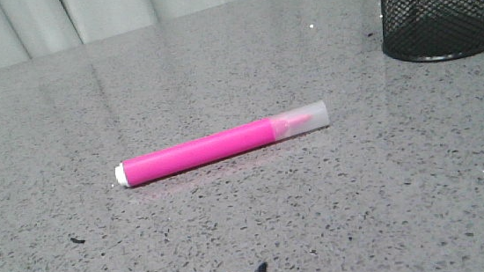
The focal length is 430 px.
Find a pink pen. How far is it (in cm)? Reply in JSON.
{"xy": [138, 170], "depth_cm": 25.5}
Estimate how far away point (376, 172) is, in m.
0.219
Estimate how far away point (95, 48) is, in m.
0.558
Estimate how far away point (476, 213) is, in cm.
18.2
